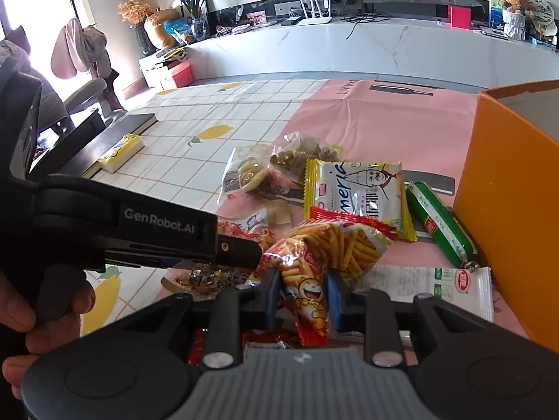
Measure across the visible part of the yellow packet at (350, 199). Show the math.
Real size ~ 8.1 cm
Edge pixels: (304, 198), (406, 201)
Size in the image = sqrt((406 - 304)**2 + (201 - 198)**2) = 102 px
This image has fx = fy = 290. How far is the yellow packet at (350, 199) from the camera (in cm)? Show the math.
Depth = focal length * real size / size in the image = 290 * 8.1 / 102 = 23.0 cm
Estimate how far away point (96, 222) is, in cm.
8.1
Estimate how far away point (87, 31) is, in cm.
110.6
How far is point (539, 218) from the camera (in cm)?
11.9
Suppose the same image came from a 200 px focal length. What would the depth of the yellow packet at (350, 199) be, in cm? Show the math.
Depth = focal length * real size / size in the image = 200 * 8.1 / 102 = 15.9 cm
